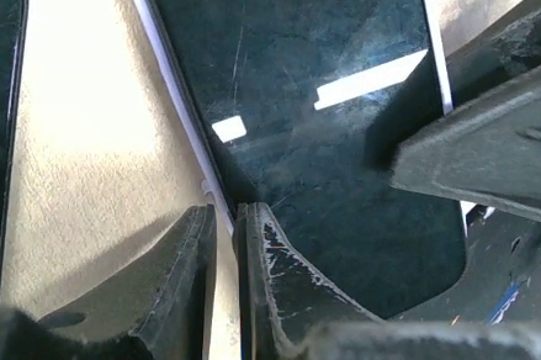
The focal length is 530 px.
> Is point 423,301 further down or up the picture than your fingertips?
Down
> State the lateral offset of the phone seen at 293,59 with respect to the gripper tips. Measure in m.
Right by 0.018 meters
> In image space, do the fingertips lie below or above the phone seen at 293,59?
Below
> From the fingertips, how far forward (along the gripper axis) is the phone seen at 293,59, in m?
0.027 meters
